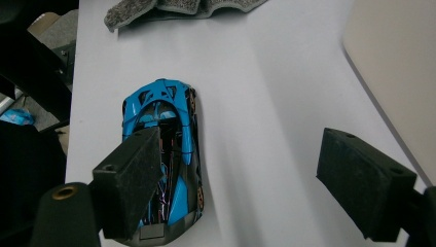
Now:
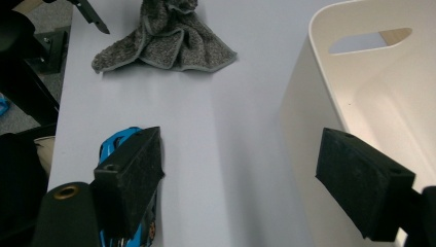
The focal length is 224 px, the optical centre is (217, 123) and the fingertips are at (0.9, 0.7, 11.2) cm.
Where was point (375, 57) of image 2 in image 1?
out of view
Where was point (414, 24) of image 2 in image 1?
out of view
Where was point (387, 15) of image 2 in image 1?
out of view
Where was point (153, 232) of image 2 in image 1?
[202, 200]
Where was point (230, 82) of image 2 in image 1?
[271, 21]
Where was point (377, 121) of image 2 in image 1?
out of view
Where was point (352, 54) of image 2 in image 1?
out of view
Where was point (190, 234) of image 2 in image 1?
[251, 200]
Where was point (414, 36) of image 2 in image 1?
out of view
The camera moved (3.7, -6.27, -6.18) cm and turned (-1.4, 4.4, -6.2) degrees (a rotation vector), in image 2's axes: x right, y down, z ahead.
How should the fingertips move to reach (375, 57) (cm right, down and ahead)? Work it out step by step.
In image 1: out of view, so can't triangulate
Depth ≈ 25.0 cm
Right of the camera ≈ 17.8 cm
Down from the camera ≈ -7.5 cm
Offset = (right, down, depth) - fingertips = (17.8, -7.5, 25.0) - (0.9, 0.7, 11.2) = (16.9, -8.2, 13.8) cm
Would the fingertips close on that exact spot? no
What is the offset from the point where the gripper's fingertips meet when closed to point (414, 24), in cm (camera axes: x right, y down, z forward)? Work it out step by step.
In image 1: out of view, so can't triangulate
Depth ≈ 21.0 cm
Right of the camera ≈ 18.6 cm
Down from the camera ≈ -9.4 cm
Offset = (right, down, depth) - fingertips = (18.6, -9.4, 21.0) - (0.9, 0.7, 11.2) = (17.7, -10.1, 9.8) cm
Would the fingertips close on that exact spot? no
